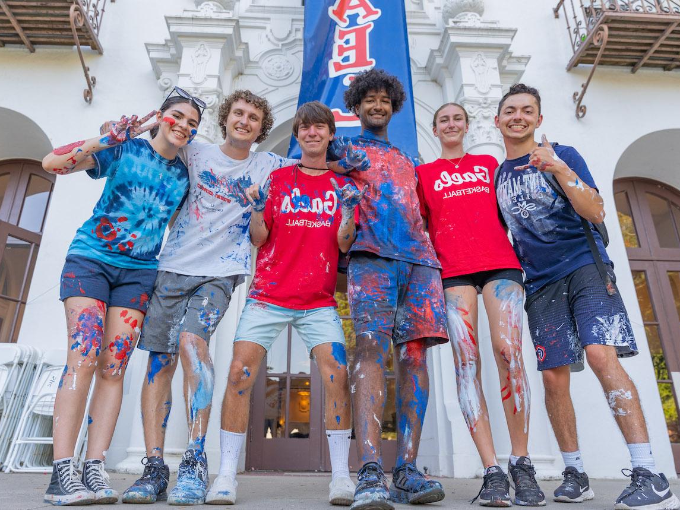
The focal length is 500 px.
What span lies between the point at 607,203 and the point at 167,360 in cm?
492

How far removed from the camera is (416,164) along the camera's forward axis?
9.32ft

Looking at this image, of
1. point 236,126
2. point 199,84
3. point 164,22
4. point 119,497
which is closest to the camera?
point 119,497

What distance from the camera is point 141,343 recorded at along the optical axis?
2405mm

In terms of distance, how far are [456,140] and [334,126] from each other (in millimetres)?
724

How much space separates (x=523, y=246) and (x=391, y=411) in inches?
131

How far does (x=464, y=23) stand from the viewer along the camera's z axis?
5671 mm

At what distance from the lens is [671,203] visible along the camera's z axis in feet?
21.9

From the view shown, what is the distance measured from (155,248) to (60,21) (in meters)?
4.40

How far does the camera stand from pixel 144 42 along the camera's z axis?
19.5 feet

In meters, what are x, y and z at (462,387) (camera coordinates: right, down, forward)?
(0.60, 0.65, 2.42)

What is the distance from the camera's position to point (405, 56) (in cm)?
504

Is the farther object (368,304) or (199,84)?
(199,84)

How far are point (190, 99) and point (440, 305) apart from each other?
1.69 metres

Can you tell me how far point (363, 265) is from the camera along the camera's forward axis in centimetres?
236

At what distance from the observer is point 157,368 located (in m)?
2.43

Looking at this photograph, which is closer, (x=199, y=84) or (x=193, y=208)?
(x=193, y=208)

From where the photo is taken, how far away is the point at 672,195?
6.69m

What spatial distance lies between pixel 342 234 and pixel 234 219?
635mm

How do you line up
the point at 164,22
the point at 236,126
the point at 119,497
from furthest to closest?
the point at 164,22 → the point at 236,126 → the point at 119,497

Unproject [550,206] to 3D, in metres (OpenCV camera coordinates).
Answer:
(1.10, -0.26, 2.60)

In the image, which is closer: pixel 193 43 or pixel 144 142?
pixel 144 142

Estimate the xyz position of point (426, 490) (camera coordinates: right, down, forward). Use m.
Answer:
(0.36, 0.97, 2.04)
